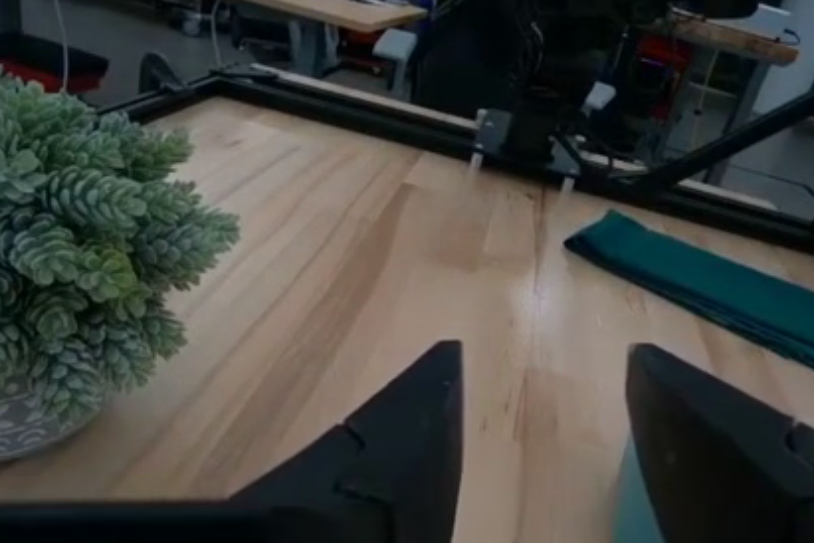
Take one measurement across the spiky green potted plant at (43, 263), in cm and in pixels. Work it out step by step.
True span ≈ 13.1 cm
Edge pixels: (43, 92), (43, 444)
Apparent span = 444 − 92 = 352 px
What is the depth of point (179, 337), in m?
0.261
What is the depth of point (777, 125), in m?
0.708
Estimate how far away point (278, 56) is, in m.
3.510
